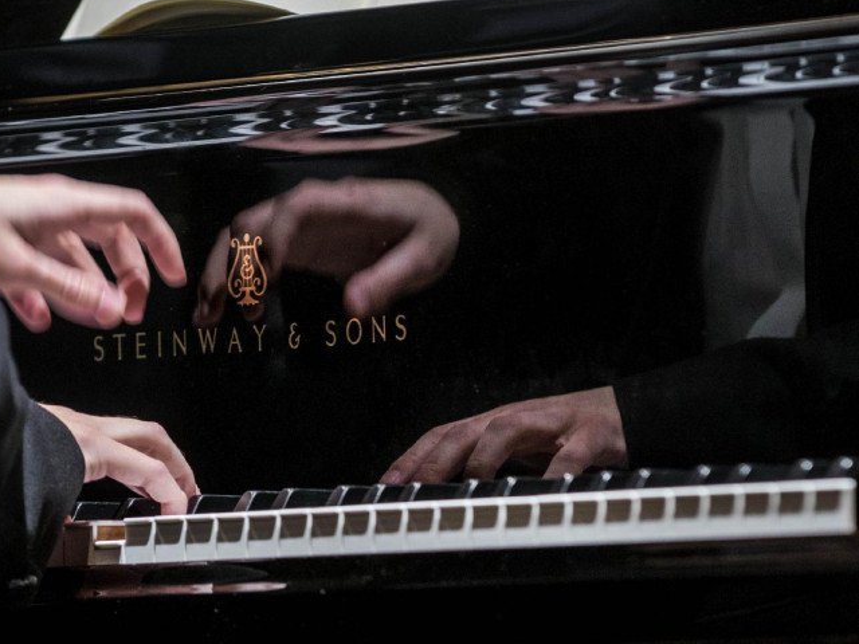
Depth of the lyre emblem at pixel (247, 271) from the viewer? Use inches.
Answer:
Somewhere near 54.1 in.
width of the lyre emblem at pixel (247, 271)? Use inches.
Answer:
About 1.1 in across.
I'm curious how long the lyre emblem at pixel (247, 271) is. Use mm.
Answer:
53 mm.
